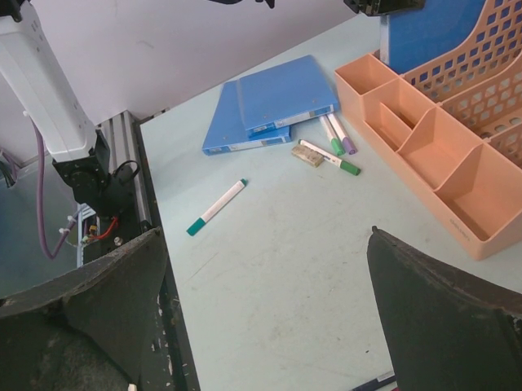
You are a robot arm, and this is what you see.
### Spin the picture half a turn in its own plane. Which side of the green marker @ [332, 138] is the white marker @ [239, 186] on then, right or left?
right

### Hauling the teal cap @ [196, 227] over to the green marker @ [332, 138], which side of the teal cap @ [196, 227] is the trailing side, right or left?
left

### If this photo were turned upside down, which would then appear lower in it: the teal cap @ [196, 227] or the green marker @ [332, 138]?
the green marker

